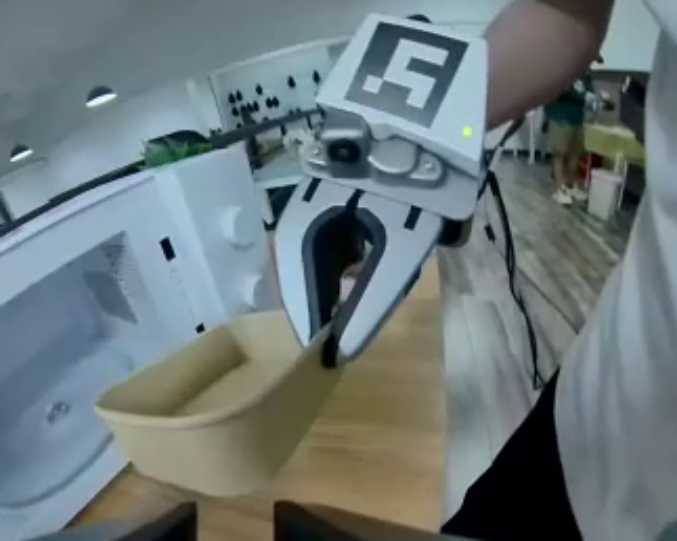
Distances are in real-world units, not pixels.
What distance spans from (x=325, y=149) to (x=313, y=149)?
0.022m

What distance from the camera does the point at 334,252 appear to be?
0.709ft

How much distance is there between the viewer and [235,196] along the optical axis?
0.988ft

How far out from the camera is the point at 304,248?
0.197m

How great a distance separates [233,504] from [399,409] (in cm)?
18.7

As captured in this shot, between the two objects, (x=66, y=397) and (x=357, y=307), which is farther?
(x=66, y=397)

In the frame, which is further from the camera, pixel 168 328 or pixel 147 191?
pixel 168 328

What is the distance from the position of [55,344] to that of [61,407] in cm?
13.9

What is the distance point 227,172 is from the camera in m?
0.289

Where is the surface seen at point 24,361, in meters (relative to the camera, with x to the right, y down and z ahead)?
(-0.444, 0.111, 0.291)

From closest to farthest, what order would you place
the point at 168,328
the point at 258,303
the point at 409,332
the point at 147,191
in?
1. the point at 147,191
2. the point at 168,328
3. the point at 258,303
4. the point at 409,332

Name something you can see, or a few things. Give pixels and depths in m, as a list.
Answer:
- container (208, 420): 0.100 m

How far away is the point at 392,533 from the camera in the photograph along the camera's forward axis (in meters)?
0.066

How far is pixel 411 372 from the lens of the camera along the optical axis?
1.170 feet

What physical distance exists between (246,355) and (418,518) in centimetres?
19.3

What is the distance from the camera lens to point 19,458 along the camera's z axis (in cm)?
18.3

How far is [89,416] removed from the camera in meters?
0.246

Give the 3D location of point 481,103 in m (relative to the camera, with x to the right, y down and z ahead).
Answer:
(0.080, -0.090, 0.174)
